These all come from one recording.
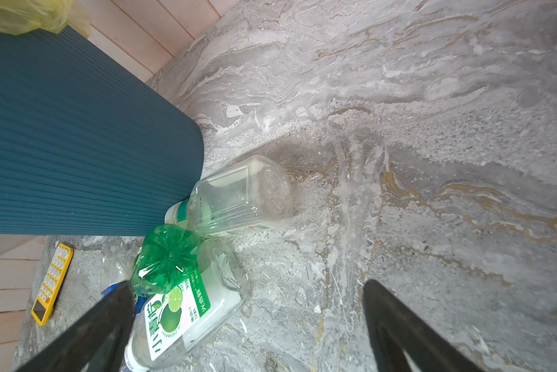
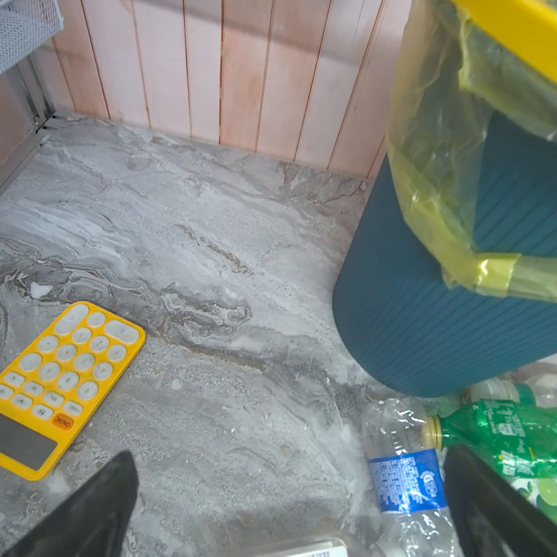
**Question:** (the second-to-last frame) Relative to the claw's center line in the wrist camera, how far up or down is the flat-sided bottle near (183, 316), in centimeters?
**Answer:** 14.1 down

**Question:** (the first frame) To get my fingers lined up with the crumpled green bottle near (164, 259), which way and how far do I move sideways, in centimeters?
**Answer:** 7.1 to the left

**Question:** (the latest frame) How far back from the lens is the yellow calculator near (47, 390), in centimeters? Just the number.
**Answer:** 27.4

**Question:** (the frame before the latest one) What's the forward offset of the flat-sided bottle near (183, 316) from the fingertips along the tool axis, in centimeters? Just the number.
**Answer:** 7.7

